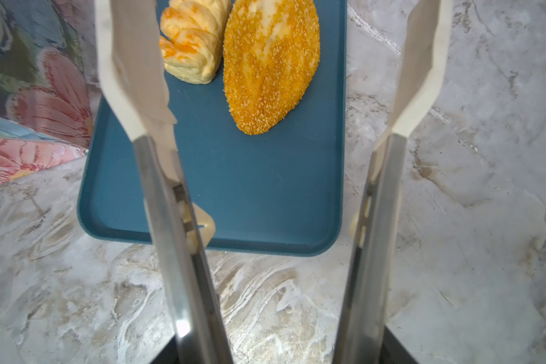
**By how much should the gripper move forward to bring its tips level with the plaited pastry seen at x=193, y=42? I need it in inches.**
roughly 7.0 in

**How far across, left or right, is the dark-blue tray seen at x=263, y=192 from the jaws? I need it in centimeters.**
left 1.8 cm

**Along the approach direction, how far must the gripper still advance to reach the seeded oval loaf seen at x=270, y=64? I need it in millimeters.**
roughly 150 mm

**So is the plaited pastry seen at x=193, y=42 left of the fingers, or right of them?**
left

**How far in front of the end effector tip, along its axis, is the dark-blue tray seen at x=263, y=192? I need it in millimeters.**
roughly 132 mm

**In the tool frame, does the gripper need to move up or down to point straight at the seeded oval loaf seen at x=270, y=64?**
up

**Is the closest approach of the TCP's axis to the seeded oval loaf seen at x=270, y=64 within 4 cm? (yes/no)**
no

